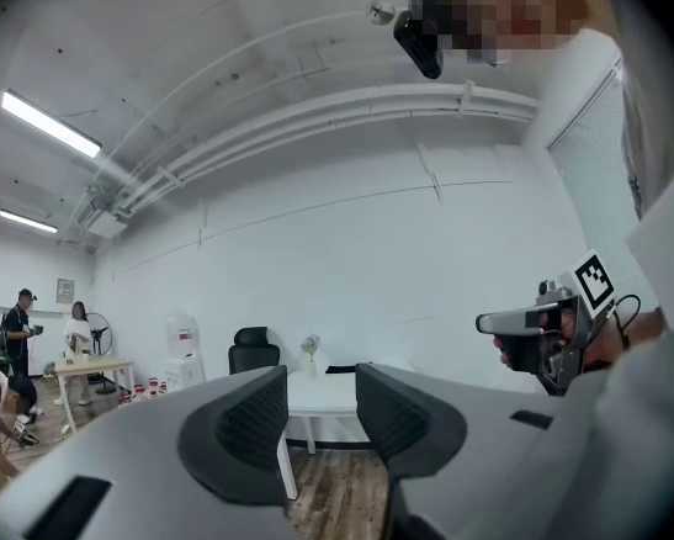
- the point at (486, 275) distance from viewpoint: 134.0 centimeters.
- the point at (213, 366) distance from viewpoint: 152.0 centimeters.
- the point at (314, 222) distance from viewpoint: 163.1 centimeters.
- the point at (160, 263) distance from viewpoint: 187.4 centimeters.
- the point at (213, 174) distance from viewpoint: 200.9 centimeters.
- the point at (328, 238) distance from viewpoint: 158.2 centimeters.
